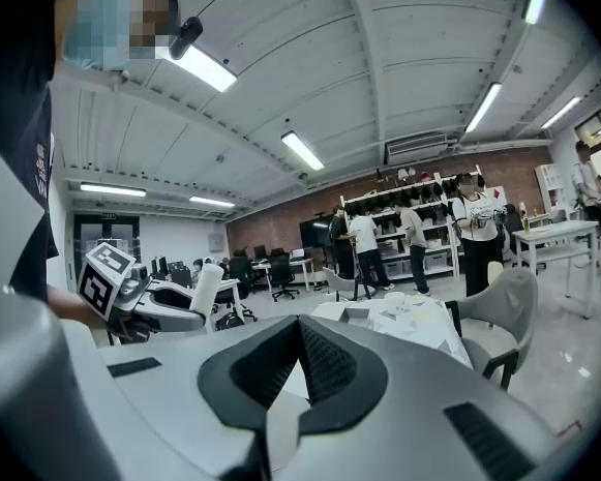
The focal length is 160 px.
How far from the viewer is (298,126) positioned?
2.14 m

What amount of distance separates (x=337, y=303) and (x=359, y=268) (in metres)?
2.29

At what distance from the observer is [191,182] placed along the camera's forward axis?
9.961 feet

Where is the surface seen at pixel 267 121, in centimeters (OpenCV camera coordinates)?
(-48.1, -174.0, 191.8)

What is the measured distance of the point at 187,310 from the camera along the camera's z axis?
190mm

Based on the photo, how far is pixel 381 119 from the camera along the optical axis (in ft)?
6.11

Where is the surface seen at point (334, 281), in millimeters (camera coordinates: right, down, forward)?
(387, 470, 1717)

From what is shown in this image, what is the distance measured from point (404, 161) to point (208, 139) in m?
4.04

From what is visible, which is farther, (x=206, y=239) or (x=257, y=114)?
(x=206, y=239)

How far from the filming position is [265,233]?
15.860ft

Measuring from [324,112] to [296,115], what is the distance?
1.367 ft

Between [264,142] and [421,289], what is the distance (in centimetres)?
353.6

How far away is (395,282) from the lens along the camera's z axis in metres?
2.93

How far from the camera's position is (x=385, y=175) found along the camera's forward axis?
329.5 centimetres

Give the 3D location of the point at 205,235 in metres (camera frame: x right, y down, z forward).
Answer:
(-3.280, -0.172, 4.876)

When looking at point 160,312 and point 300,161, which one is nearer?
point 160,312

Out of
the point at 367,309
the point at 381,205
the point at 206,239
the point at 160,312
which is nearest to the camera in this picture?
the point at 160,312

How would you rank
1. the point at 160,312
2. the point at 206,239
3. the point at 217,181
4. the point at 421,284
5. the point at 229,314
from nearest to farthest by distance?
1. the point at 160,312
2. the point at 229,314
3. the point at 421,284
4. the point at 217,181
5. the point at 206,239

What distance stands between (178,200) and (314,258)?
4032 millimetres

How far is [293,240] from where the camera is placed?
438.2 cm

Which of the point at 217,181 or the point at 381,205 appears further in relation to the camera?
the point at 217,181

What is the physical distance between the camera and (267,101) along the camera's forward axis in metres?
1.56

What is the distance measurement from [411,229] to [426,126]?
227.5 cm
